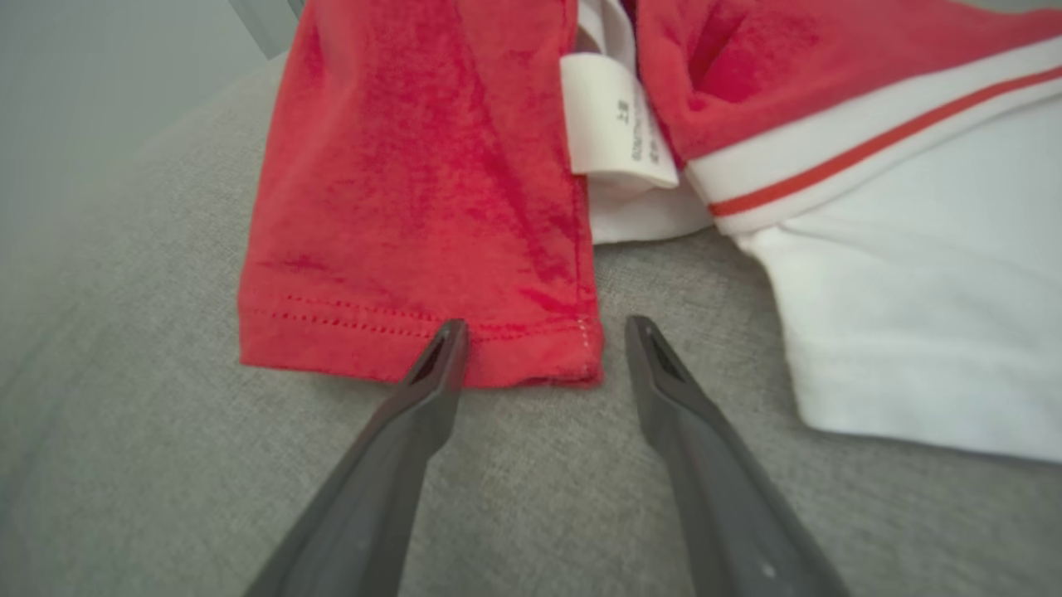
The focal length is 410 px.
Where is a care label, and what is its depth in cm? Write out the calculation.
Pixel: (617, 146)
Opposite edges: (566, 133), (652, 114)
Apparent size = sqrt((652 - 566)**2 + (133 - 114)**2) = 88 px
Actual size ~ 2.1 cm
Distance from the camera = focal length * actual size / apparent size = 410 * 2.1 / 88 = 9.8 cm
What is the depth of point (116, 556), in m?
0.114
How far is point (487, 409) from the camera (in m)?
0.106
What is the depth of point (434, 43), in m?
0.104
